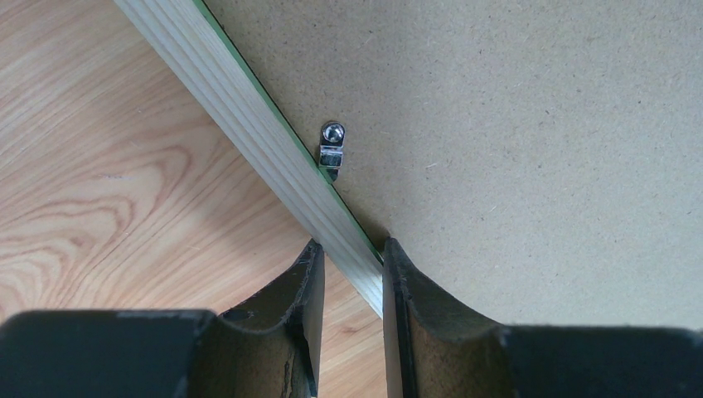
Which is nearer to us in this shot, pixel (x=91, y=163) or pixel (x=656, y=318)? pixel (x=91, y=163)
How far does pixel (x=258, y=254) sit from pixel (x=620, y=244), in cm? 17.6
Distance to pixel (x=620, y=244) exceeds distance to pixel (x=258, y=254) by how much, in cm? 2.4
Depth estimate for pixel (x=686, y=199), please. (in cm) 16.8
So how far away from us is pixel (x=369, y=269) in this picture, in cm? 15.3
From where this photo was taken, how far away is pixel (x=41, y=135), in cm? 11.0
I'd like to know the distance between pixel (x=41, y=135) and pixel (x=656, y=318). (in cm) 32.5
